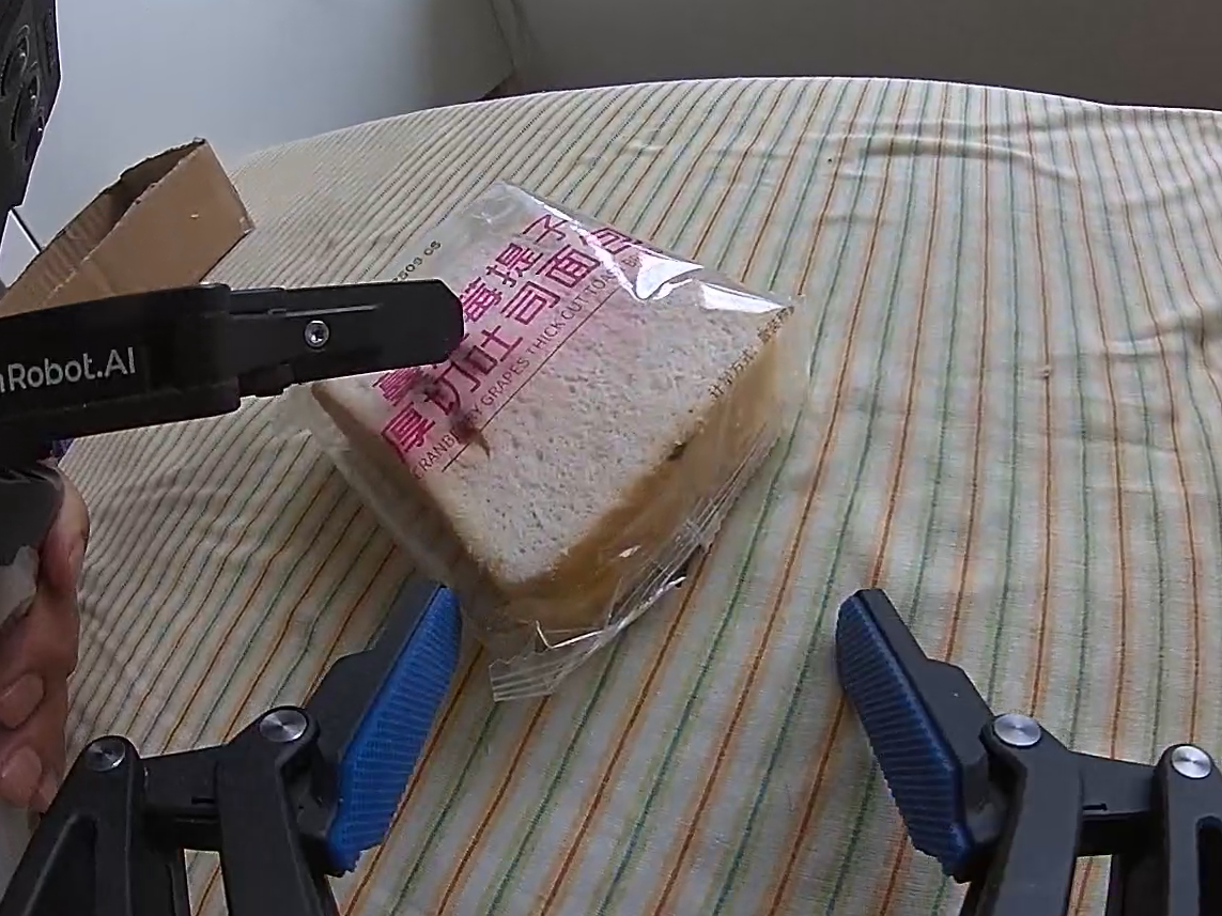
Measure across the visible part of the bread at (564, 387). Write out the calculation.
Actual size ≈ 8.0 cm
Edges: (439, 557), (663, 255)
Apparent size = √((663 − 439)² + (557 − 255)²) = 376 px
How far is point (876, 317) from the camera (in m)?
0.170
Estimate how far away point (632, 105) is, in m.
0.293
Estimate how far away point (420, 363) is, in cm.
13.4
